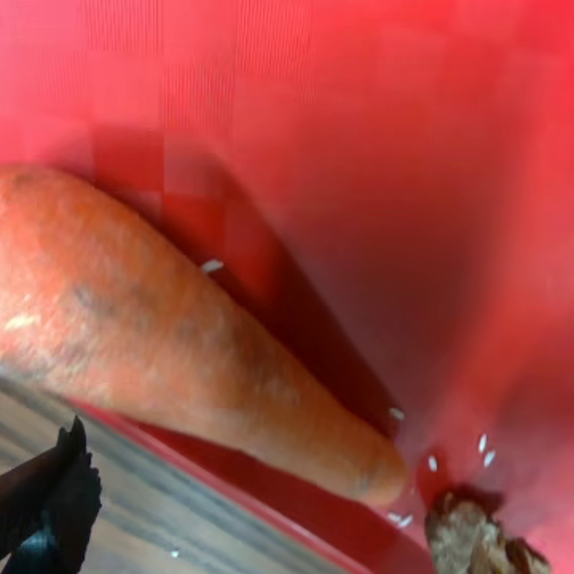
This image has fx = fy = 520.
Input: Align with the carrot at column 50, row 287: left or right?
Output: left
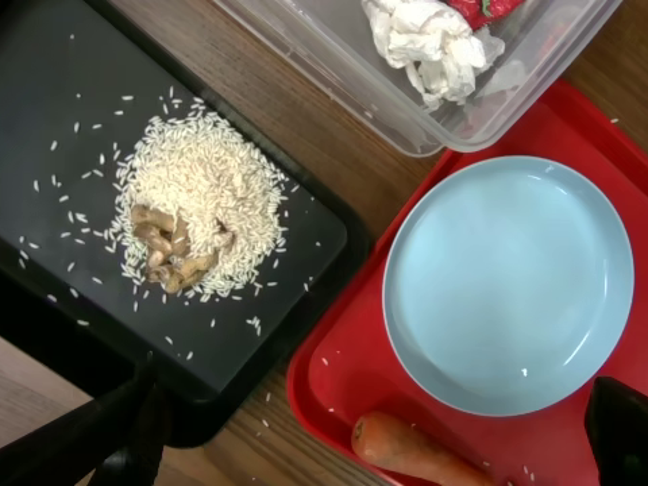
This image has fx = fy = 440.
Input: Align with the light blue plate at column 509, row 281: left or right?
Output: right
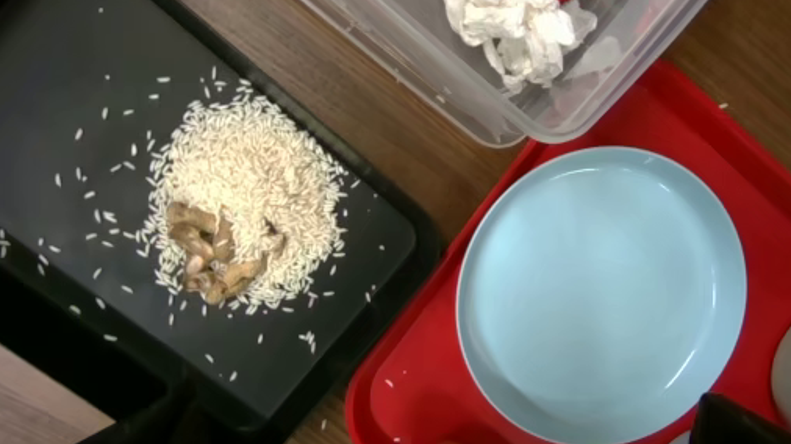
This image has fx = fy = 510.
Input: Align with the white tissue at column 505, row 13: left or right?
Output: right
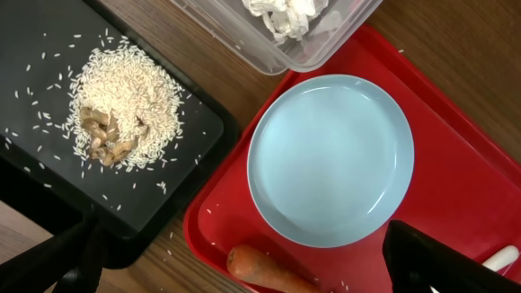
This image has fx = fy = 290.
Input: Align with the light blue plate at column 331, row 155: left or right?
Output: right
